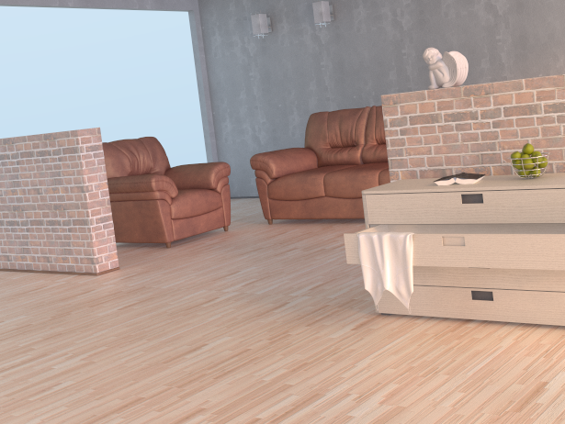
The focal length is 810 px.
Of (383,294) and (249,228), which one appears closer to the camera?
(383,294)

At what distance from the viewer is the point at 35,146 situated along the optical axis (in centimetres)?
623

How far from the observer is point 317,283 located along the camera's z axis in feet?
15.9

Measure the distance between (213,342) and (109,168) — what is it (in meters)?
3.65

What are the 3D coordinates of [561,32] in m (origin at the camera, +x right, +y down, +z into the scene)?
(2.53, -1.63, 7.15)

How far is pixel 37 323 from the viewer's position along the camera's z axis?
4.76 m

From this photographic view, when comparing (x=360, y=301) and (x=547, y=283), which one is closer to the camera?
(x=547, y=283)

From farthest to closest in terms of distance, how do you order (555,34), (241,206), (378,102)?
1. (241,206)
2. (378,102)
3. (555,34)

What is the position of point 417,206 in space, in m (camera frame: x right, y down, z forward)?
(0.62, -0.03, 3.69)

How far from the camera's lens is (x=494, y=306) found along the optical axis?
3.54 metres

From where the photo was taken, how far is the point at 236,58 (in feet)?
31.7

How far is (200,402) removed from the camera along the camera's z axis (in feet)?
10.2

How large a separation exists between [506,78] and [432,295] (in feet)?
14.5

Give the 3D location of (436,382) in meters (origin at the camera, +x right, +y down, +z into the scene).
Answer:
(0.56, 0.62, 2.97)

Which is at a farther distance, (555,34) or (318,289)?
(555,34)

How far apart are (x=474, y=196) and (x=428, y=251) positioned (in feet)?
1.08

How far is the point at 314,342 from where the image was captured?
12.0 ft

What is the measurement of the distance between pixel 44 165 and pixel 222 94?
400 centimetres

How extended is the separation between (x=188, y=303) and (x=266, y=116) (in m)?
5.06

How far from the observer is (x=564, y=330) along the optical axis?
3345 millimetres

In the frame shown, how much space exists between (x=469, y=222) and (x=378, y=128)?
3.90m

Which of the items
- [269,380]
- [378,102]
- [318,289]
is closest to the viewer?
[269,380]

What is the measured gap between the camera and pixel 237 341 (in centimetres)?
384
